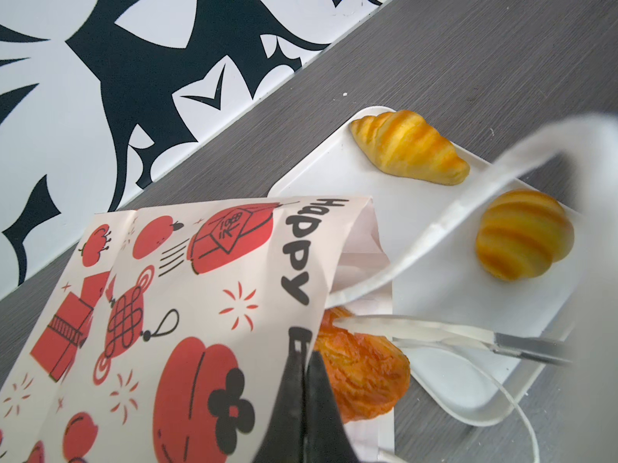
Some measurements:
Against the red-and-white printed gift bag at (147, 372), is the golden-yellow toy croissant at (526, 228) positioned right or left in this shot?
right

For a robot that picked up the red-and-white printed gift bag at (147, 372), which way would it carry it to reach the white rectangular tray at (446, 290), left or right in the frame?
right

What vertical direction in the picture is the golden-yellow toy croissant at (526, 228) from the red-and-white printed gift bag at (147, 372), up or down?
up

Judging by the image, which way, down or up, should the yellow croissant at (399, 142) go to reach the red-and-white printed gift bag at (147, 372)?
down

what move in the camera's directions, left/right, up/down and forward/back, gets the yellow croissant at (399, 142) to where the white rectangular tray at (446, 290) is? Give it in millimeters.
33 mm to the right, 148 mm down, 36 mm back

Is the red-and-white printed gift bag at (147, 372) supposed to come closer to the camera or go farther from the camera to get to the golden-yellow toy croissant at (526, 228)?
farther

